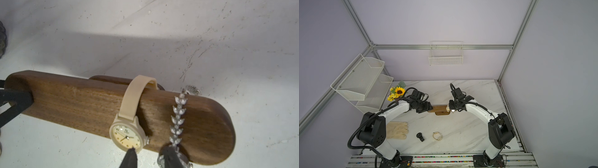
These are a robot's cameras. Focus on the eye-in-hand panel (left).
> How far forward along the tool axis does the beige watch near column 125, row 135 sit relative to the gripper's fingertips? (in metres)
approximately 0.028 m
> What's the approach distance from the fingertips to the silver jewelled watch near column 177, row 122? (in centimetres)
approximately 2.4 cm
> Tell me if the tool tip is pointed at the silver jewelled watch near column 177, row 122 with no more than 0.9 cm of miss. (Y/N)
N
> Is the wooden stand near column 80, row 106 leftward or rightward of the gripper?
left
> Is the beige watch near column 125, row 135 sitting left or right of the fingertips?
left
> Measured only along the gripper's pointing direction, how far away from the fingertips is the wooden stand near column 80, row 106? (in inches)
approximately 2.2 in
